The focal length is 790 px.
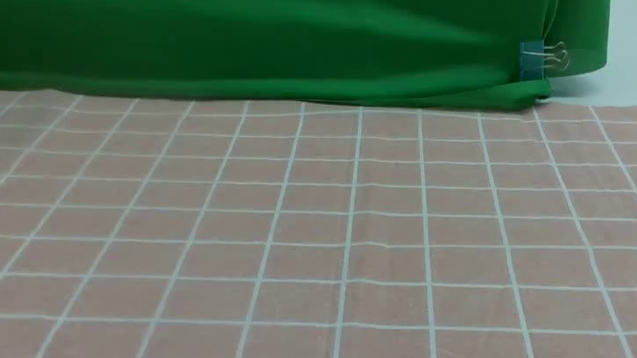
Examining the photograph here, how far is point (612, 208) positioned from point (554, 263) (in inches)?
2.84

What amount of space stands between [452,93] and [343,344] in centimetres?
33.1

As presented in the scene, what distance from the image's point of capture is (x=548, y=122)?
572 millimetres

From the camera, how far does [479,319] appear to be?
1.216 feet

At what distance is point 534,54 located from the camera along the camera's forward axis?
628mm

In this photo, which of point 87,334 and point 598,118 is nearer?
point 87,334

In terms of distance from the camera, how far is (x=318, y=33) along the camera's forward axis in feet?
2.135

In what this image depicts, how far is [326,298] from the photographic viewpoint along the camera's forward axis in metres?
0.393

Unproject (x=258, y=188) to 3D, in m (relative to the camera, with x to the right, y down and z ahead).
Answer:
(-0.038, 0.006, 0.501)

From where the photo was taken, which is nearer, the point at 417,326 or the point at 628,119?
the point at 417,326

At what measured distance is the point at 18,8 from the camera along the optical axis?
66.9 cm

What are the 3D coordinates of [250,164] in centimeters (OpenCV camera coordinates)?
(-4.5, -1.0, 53.3)

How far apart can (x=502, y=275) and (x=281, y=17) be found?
33.0 centimetres

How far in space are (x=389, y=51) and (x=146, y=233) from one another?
27.8 cm

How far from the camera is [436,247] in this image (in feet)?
1.402

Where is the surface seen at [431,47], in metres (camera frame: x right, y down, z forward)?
(0.091, -0.105, 0.641)

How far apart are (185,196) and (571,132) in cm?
27.0

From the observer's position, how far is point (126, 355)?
1.197ft

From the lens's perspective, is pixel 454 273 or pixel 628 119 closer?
pixel 454 273

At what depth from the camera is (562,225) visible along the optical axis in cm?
44.1

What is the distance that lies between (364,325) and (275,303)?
4.8 cm
